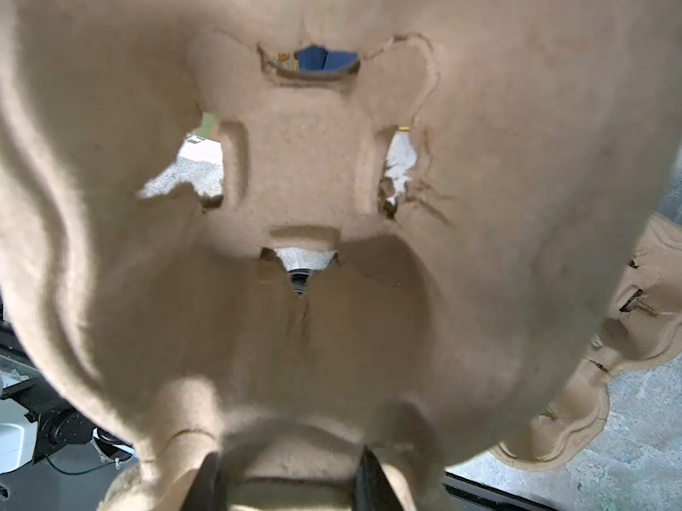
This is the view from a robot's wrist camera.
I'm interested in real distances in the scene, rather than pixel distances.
The distance separating the point at column 453, row 486 and the point at column 37, row 212 is roughly 482 millimetres.
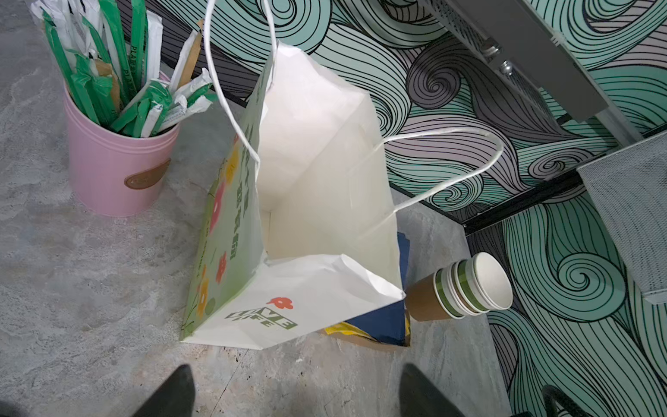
The distance separating the point at column 196, row 227 and the point at column 359, row 187 is roughly 258 millimetres.
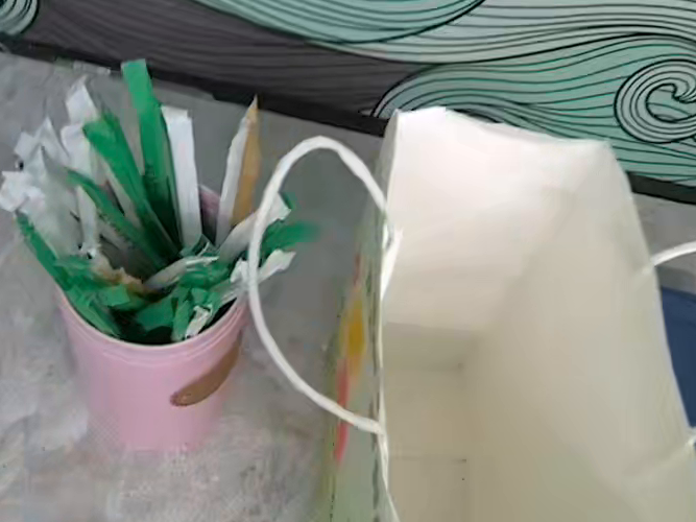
The distance separating the point at column 311, row 0 and the point at column 688, row 189 is roughly 442 millimetres.
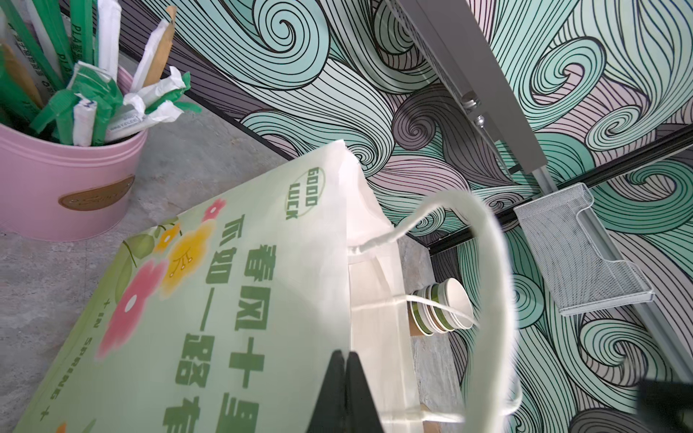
The distance separating the point at column 347, row 131 and the point at column 318, row 351 is roughly 525 millimetres.
